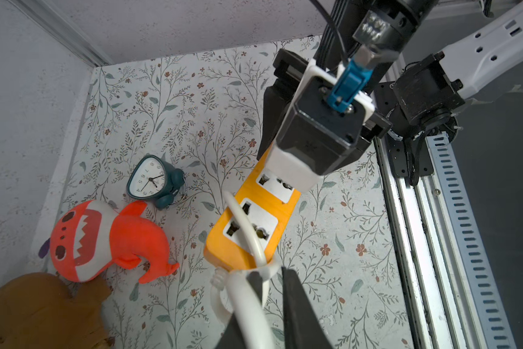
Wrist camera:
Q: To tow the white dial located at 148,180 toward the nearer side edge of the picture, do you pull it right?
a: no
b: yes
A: a
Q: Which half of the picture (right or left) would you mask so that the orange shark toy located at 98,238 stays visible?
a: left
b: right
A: b
